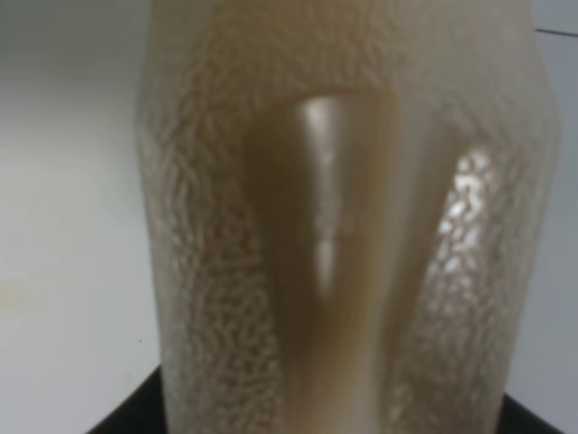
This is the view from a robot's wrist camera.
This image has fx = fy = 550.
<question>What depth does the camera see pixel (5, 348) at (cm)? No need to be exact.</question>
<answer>23</answer>
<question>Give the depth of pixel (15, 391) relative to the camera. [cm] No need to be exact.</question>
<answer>24</answer>
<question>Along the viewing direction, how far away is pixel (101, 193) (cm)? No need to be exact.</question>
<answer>24</answer>
